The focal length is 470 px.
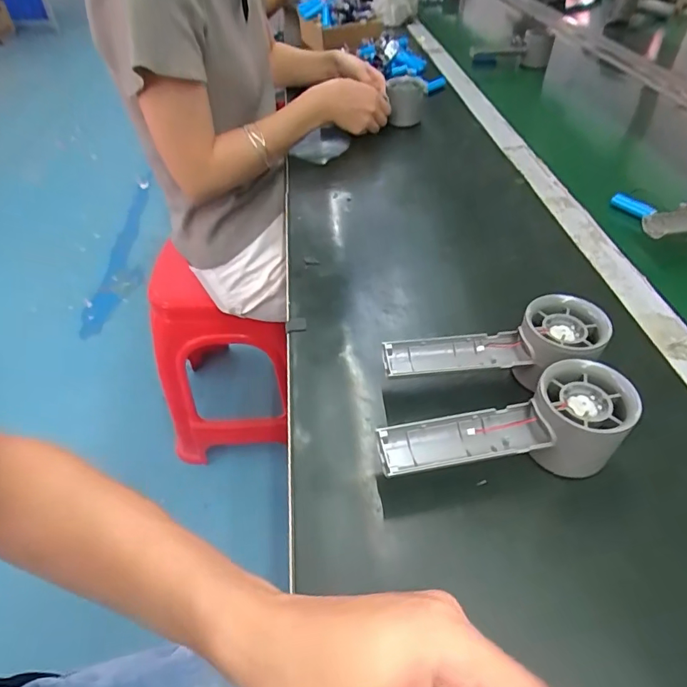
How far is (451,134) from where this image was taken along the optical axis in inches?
27.30

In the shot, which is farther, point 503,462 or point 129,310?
point 129,310

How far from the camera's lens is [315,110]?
624 mm

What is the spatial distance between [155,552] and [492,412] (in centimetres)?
21.8

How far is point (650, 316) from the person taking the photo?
413mm

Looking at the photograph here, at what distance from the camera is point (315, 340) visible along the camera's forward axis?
1.354 feet

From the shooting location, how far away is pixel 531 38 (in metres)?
0.882

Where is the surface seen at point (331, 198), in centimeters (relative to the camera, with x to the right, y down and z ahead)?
(-1.5, -18.1, 58.3)

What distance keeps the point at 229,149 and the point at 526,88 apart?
26.84 inches

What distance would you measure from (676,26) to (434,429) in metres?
1.400

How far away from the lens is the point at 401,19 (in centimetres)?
114.1

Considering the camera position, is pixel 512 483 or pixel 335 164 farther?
pixel 335 164

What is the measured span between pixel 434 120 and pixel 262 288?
37.1 cm

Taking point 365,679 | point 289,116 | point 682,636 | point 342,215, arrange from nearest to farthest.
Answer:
point 365,679, point 682,636, point 342,215, point 289,116

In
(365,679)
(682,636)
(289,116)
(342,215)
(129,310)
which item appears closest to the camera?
(365,679)

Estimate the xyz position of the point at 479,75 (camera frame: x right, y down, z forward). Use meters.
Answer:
(0.282, -0.555, 0.972)

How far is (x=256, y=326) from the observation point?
0.862 meters

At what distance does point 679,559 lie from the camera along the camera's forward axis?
0.926 ft

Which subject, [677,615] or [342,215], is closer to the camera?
[677,615]

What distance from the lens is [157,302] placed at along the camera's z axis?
0.875 m

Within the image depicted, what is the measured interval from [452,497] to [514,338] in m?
0.130

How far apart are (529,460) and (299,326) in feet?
0.711

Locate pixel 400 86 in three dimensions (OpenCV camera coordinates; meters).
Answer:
(0.087, -0.390, 0.712)
